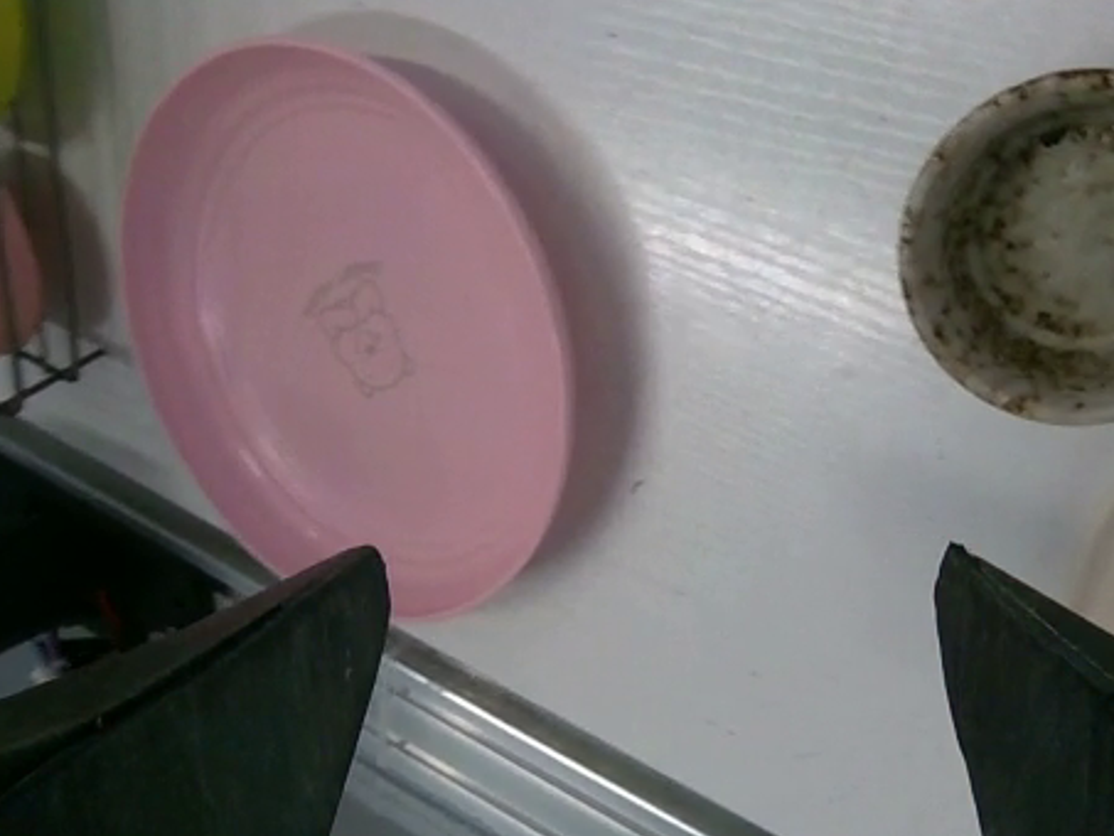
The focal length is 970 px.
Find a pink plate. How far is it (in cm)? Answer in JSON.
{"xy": [345, 323], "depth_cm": 34.3}
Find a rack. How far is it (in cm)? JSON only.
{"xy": [57, 355], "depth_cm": 43.8}
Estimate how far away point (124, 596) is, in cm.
46.4
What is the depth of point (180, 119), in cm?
32.3
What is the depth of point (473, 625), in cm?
37.2
